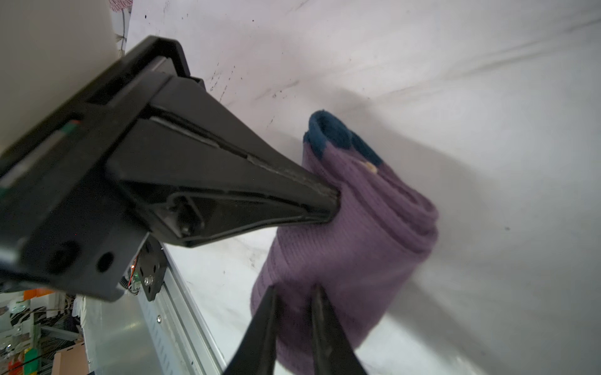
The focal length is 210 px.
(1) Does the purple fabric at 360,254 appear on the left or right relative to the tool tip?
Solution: Right.
